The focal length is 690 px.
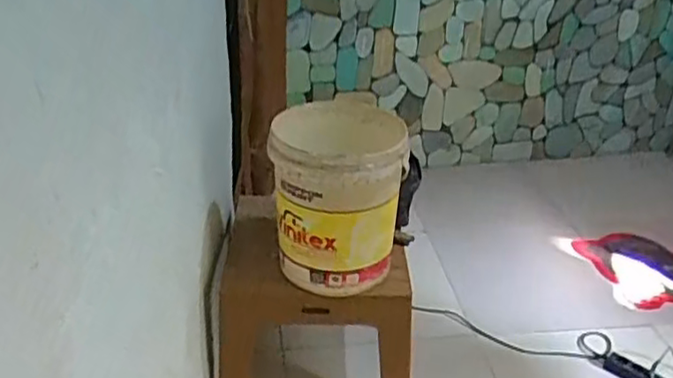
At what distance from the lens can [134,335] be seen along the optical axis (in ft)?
3.728

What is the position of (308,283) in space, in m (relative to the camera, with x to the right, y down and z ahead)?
(-0.063, 0.215, 1.554)

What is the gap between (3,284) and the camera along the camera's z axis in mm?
685

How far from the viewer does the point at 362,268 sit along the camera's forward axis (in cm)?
150.5

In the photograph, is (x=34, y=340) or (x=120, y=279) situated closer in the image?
(x=34, y=340)

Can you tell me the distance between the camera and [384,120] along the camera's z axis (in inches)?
61.01

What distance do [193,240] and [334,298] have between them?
36.7cm

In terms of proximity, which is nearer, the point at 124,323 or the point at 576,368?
the point at 124,323

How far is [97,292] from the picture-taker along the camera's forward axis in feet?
3.212

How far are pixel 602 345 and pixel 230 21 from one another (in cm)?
150.2

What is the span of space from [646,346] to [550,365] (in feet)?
1.084

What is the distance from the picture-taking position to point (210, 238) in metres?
1.599

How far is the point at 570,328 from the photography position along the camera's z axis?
2239 mm

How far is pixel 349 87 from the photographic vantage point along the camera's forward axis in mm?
2626

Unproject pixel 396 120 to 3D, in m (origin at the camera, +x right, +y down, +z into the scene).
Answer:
(0.136, -0.154, 1.548)

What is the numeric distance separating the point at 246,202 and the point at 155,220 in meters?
0.654

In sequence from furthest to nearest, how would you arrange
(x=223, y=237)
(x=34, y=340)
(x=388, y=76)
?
1. (x=388, y=76)
2. (x=223, y=237)
3. (x=34, y=340)

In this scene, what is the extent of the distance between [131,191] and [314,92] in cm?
151.7

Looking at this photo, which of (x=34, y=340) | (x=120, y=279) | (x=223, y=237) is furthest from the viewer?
(x=223, y=237)

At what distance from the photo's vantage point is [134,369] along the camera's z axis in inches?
44.82

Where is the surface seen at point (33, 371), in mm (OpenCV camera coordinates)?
(-316, 190, 716)

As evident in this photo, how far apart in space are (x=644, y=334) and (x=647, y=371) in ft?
0.662

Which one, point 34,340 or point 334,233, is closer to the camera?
point 34,340
